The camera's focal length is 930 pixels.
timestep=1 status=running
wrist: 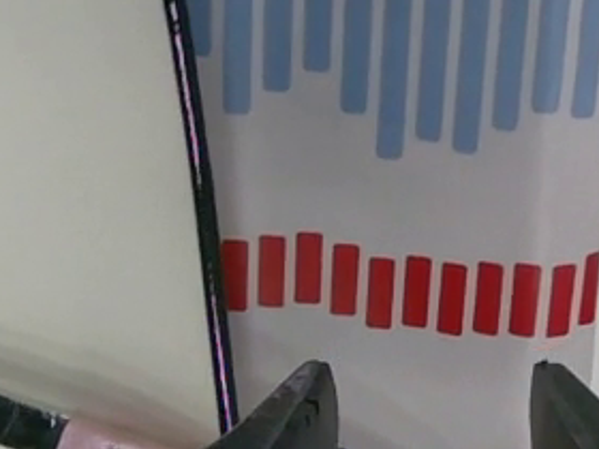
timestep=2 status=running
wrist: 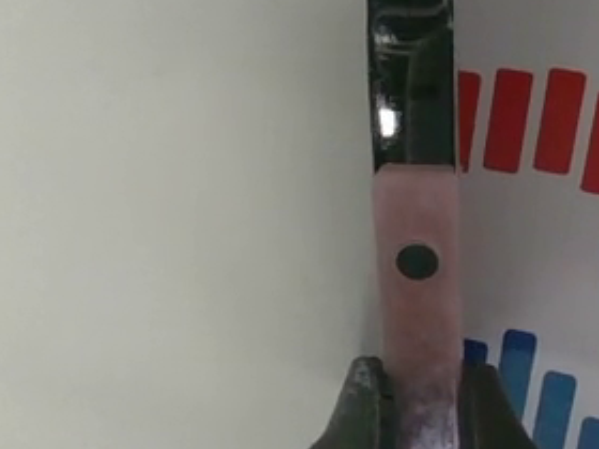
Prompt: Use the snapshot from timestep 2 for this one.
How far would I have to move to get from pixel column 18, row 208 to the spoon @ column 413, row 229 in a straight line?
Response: The distance is about 7.9 cm.

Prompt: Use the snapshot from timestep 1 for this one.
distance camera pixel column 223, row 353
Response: Approximately 20.8 cm.

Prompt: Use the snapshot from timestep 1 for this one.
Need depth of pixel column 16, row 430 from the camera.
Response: The camera is 20.7 cm from pixel column 16, row 430.

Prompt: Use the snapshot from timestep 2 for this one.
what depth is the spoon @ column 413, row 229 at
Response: Maybe 12.2 cm.

